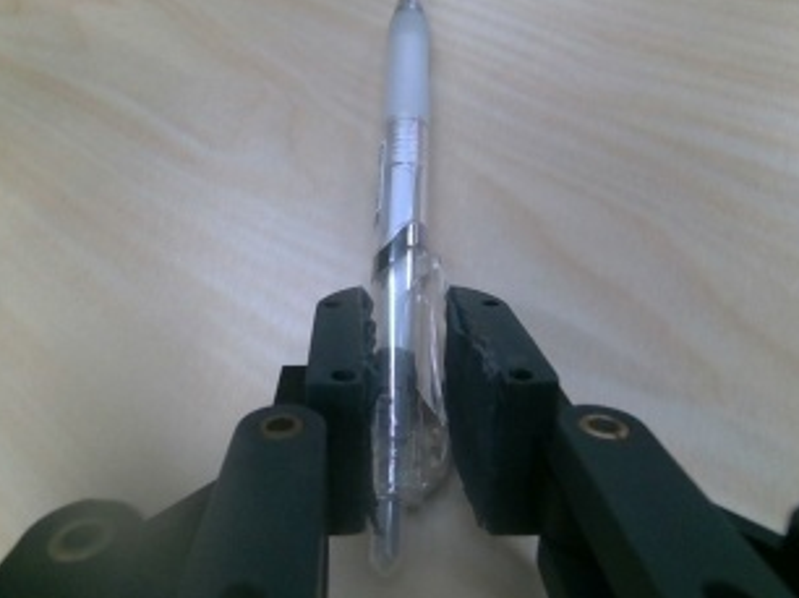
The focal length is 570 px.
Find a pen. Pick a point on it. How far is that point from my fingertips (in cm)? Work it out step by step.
Where the fingertips would meet: at (401, 335), depth ~ 11.2 cm
Pen: at (408, 413), depth ~ 9.1 cm
Forward = object depth - fingertip depth = 9.1 - 11.2 = -2.1 cm
Right of the fingertips ~ -0.1 cm
Down from the fingertips ~ 1.1 cm
Total distance = sqrt(forward**2 + right**2 + down**2) = sqrt((-2.1)**2 + (-0.1)**2 + 1.1**2) = 2.4 cm
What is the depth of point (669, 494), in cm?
5.8
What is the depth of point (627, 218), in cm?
12.4
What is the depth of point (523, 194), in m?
0.13
